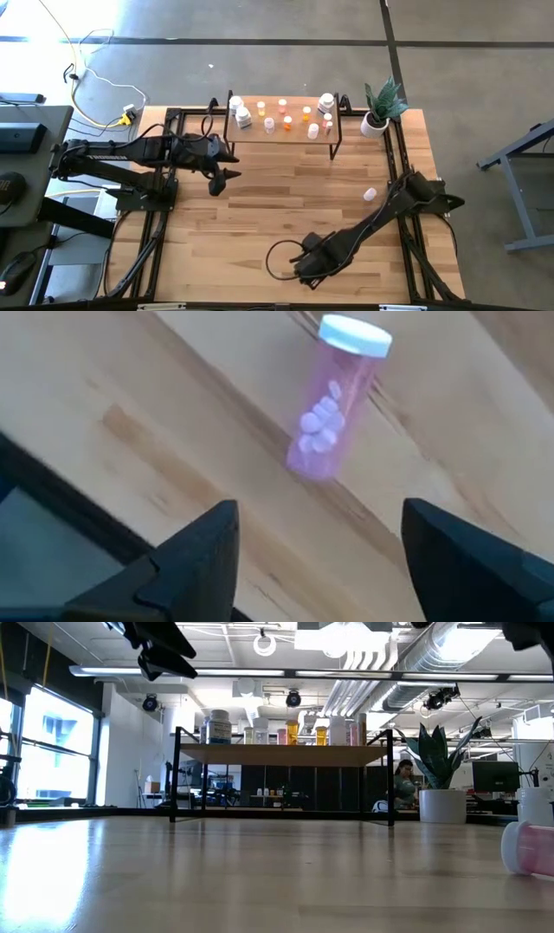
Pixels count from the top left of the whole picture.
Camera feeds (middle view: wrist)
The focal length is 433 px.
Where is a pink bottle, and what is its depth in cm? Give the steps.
Pixel: (328, 403)
Opposite edges: (311, 479), (359, 320)
Size in the image = sqrt((359 - 311)**2 + (479 - 320)**2) = 166 px
True size ~ 6.8 cm
Distance = focal length * true size / size in the image = 433 * 6.8 / 166 = 17.7 cm
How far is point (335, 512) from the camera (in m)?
0.205
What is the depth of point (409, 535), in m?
0.102
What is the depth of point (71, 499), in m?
0.210
